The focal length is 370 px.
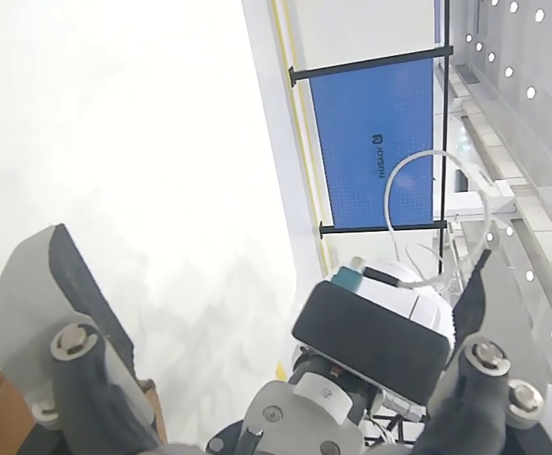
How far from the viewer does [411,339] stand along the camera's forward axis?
0.153m

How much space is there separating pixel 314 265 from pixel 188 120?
2989 mm

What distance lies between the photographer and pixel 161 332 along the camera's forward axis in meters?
0.265

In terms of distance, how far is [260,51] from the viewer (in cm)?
228.3

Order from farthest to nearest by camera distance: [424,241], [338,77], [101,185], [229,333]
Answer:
[424,241] → [338,77] → [229,333] → [101,185]

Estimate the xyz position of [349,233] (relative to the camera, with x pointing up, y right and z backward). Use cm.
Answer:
(-6.1, 72.6, -360.6)

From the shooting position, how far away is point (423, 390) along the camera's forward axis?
145 mm

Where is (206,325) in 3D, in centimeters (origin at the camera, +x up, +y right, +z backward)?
(-8.9, -6.2, -33.2)

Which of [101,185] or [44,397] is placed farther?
[101,185]

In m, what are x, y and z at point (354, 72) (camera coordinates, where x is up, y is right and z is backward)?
(1.143, 0.577, -2.695)

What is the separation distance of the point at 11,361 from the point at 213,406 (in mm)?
296

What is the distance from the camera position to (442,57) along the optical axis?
248.0cm

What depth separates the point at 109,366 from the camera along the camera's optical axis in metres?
0.075

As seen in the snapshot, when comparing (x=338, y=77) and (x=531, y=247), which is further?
(x=531, y=247)

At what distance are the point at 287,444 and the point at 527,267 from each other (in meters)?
6.763

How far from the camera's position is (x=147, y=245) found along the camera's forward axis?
25.3 centimetres

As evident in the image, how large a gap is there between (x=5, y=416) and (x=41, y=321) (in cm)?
10.3

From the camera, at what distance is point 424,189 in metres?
3.114

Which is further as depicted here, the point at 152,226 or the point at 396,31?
the point at 396,31

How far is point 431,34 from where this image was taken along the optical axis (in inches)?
94.50

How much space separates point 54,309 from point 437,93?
308.4cm

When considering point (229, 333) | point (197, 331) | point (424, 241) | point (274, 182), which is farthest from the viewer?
point (424, 241)

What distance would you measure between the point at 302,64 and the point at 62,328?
9.622 feet
